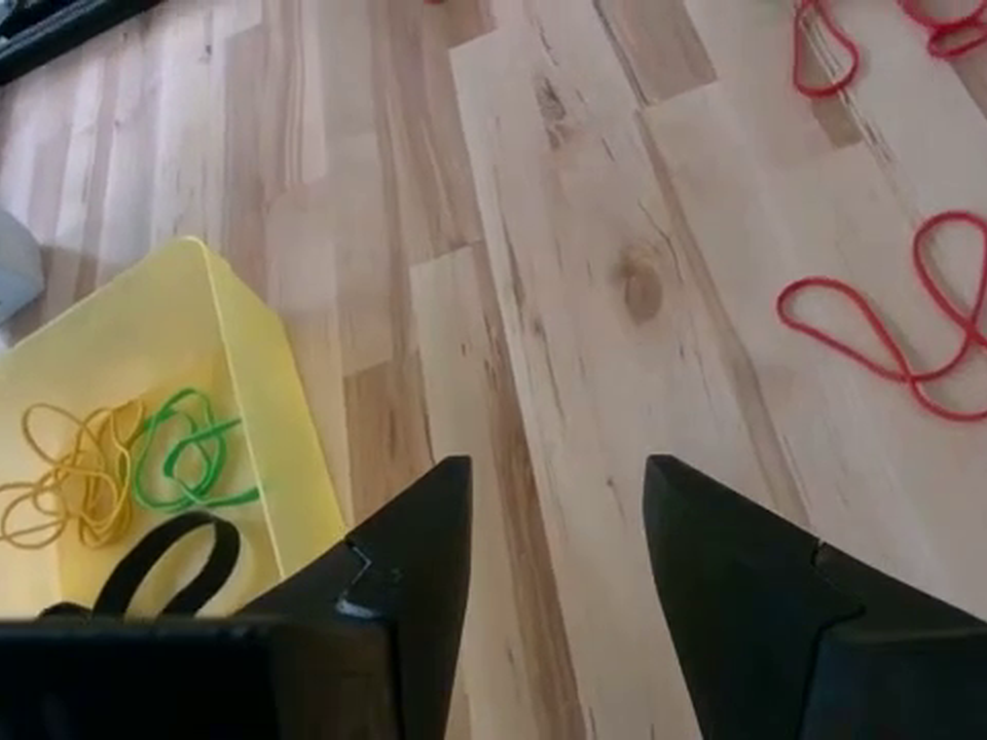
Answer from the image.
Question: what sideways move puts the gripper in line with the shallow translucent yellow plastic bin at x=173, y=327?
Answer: Left by 19.1 cm.

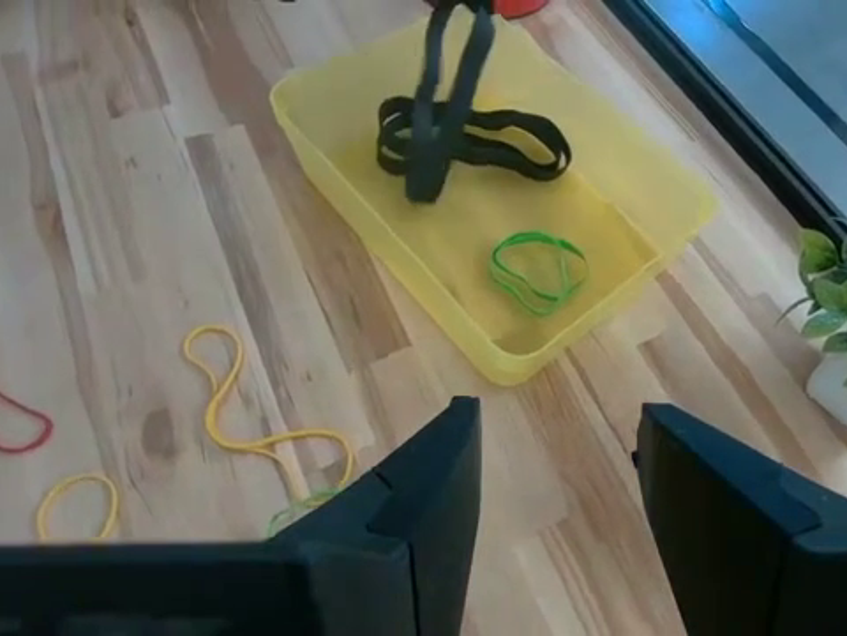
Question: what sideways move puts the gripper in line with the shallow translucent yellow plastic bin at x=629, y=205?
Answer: Right by 7.6 cm.

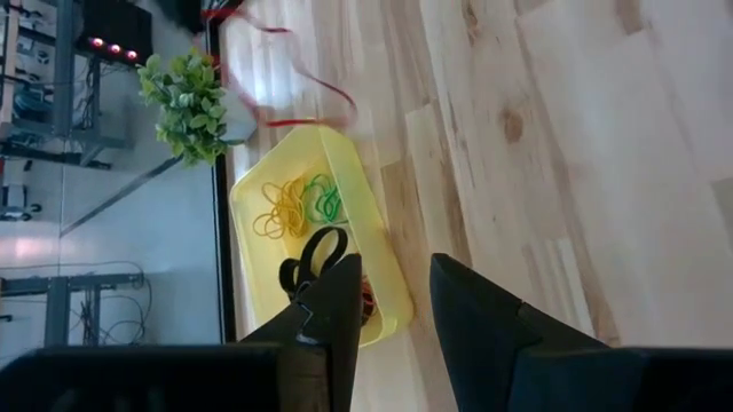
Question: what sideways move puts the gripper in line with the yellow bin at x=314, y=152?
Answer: Left by 8.2 cm.

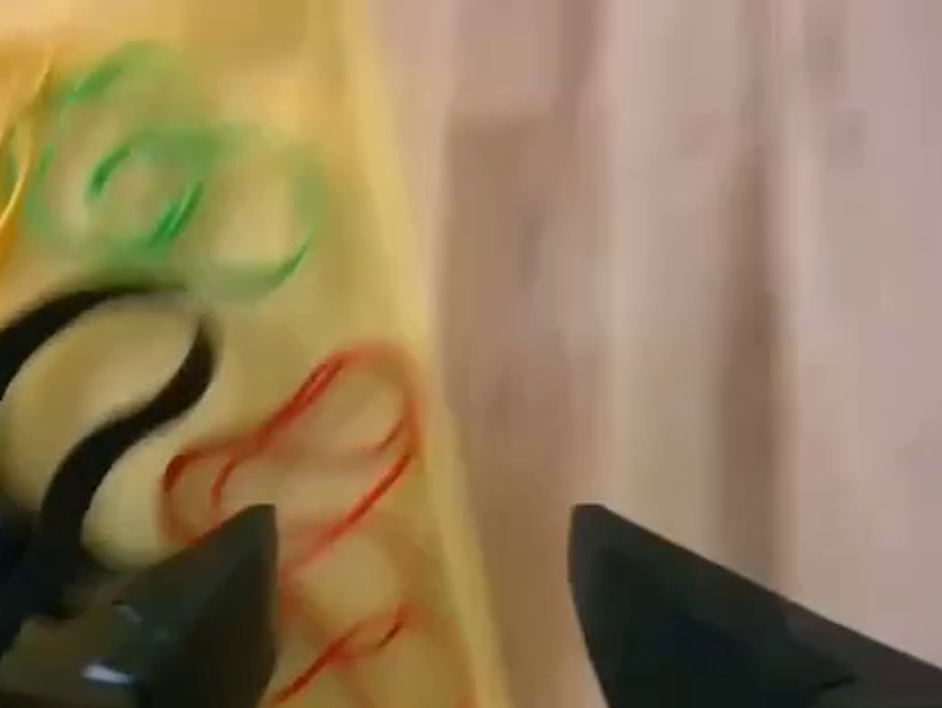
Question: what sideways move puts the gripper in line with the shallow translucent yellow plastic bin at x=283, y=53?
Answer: Left by 3.7 cm.

